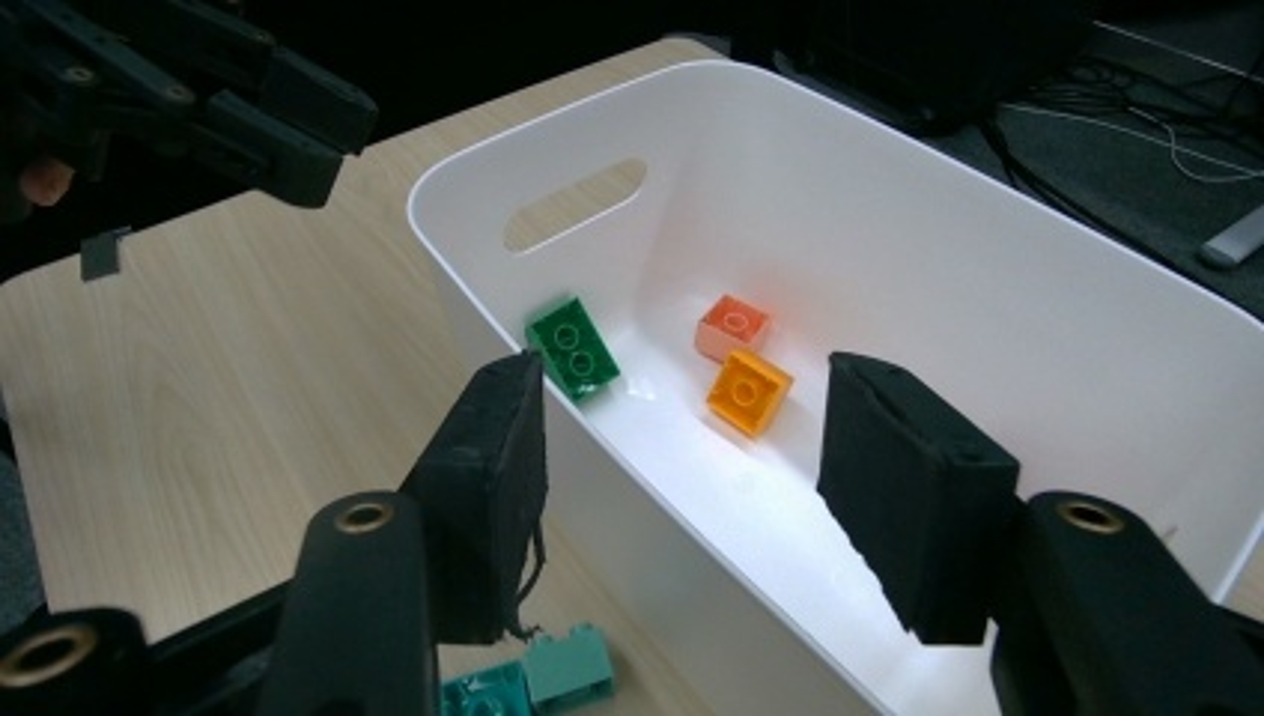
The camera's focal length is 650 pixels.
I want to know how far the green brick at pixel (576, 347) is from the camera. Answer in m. 0.339
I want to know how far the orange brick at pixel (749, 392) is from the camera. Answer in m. 0.330
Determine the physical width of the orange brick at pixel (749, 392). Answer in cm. 3.3
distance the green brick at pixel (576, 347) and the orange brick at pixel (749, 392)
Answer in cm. 9.2
